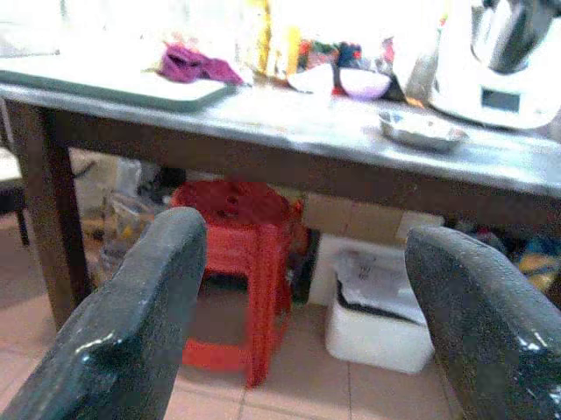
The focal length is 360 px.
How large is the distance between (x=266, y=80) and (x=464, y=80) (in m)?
0.513

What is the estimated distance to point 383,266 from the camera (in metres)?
1.049

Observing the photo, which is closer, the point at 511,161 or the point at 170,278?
the point at 170,278

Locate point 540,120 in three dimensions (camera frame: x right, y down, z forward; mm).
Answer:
(608, -209, 841)

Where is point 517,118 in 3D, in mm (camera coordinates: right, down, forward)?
(556, -215, 845)

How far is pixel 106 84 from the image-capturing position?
576 mm

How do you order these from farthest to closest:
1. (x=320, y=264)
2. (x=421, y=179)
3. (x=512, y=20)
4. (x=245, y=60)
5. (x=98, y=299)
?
1. (x=320, y=264)
2. (x=245, y=60)
3. (x=512, y=20)
4. (x=421, y=179)
5. (x=98, y=299)

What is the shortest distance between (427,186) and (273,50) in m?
0.649

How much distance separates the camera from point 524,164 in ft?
1.970

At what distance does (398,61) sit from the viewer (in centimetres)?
103.9

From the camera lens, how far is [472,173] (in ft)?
1.711

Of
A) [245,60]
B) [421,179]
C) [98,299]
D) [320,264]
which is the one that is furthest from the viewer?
[320,264]

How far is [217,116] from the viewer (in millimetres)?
576

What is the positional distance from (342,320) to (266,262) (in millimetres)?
318

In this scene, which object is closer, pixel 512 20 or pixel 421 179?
pixel 421 179

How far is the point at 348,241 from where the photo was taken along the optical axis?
110.4cm

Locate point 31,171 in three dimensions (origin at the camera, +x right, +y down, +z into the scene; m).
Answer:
(-0.462, -0.068, 0.644)

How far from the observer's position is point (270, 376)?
3.186 ft

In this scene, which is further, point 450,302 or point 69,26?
point 69,26

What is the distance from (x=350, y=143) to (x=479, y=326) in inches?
19.56

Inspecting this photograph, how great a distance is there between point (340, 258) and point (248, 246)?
1.262ft

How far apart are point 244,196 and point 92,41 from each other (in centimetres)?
75.1

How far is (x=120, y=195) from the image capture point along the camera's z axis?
1.034 m
